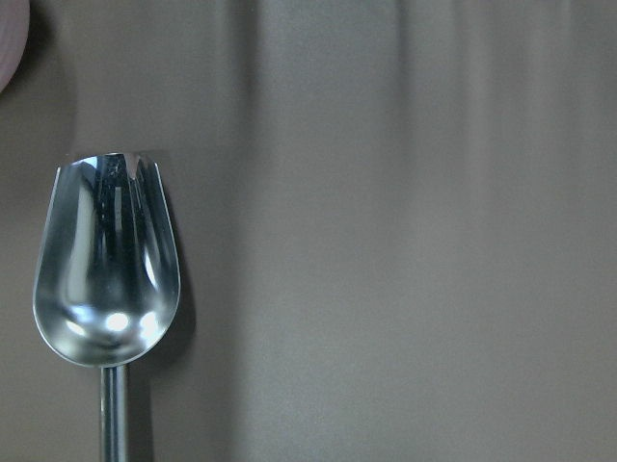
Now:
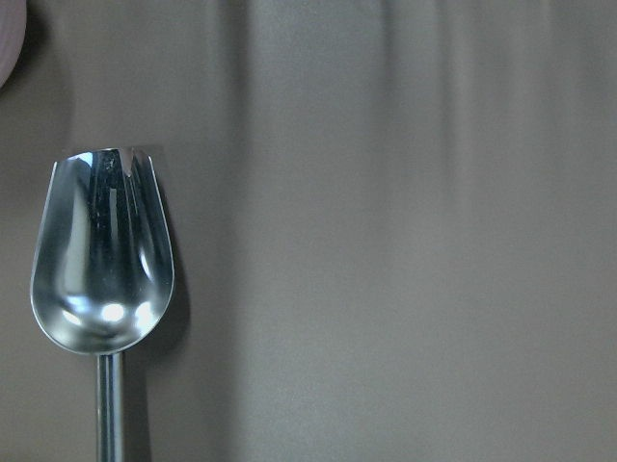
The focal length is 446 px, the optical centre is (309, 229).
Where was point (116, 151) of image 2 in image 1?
[121, 156]
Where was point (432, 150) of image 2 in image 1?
[445, 158]
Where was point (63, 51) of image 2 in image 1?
[67, 52]
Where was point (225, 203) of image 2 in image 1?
[232, 210]
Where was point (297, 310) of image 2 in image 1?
[305, 320]
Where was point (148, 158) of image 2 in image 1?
[154, 164]
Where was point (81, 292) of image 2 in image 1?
[85, 301]
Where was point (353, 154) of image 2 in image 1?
[364, 161]
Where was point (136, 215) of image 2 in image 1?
[141, 222]
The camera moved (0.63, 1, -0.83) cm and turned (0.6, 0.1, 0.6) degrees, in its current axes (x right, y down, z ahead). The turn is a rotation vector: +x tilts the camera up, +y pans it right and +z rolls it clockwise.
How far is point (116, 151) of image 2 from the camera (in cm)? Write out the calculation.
Same point in image 1: (121, 156)
Lens distortion: small
Corrected for the turn = (121, 156) rotated by (-0.6, -0.1, -0.6) degrees = (120, 163)
Parallax in y = 163 - 151 = 12 px
Pixels from centre = 163 - 229 = -66 px
Depth = (focal length * move down - pixels from centre * move ahead) / parallax = (446 * 1 - (-66) * (-0.83)) / 12 = (446 - 54.78) / 12 = 391.22 / 12 = 32.6 cm
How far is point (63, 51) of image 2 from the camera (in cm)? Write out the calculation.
Same point in image 1: (67, 52)
Lens distortion: small
Corrected for the turn = (67, 52) rotated by (-0.6, -0.1, -0.6) degrees = (65, 60)
Parallax in y = 60 - 51 = 9 px, too small to triangulate
Depth ~ 33.5 cm
